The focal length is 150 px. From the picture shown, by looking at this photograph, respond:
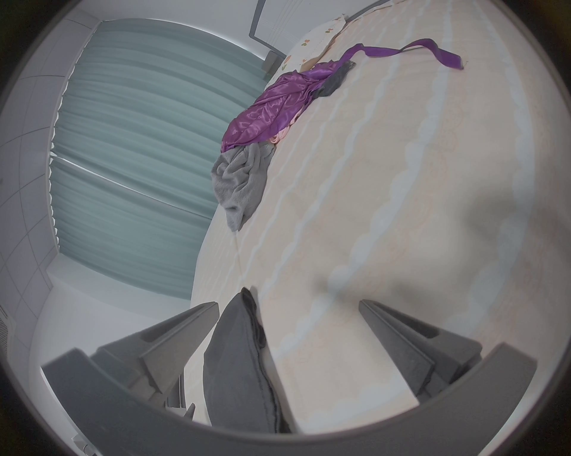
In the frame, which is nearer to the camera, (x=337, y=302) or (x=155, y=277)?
(x=337, y=302)

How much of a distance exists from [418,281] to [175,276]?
253.0cm

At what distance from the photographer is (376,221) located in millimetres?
102

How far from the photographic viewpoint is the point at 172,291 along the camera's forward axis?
77.70 inches

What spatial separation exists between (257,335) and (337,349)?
11.0 centimetres

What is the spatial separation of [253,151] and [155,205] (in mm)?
1652

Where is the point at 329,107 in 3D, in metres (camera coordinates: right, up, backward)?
(0.074, 0.202, -0.212)

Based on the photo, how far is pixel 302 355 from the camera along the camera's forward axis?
11.1cm

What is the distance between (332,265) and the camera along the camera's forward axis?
0.403ft

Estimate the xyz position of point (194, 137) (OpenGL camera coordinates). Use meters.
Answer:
(-0.838, 0.836, -1.172)

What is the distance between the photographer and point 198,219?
1.596 metres

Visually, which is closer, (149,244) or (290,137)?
(290,137)

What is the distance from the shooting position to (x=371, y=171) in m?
0.118

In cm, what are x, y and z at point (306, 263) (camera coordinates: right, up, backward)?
(2.1, -3.5, -14.9)

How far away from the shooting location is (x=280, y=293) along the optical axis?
0.546 feet

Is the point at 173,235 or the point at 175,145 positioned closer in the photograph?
the point at 175,145

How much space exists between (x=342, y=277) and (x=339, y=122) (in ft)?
0.642

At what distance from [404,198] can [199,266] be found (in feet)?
3.874

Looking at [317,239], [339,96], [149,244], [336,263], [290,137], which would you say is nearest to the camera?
[336,263]

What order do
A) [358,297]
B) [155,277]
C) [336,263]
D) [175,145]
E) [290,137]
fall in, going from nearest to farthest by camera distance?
1. [358,297]
2. [336,263]
3. [290,137]
4. [175,145]
5. [155,277]

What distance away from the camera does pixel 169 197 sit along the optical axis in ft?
4.458

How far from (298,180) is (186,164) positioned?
153.5 centimetres

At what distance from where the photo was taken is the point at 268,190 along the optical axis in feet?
0.997
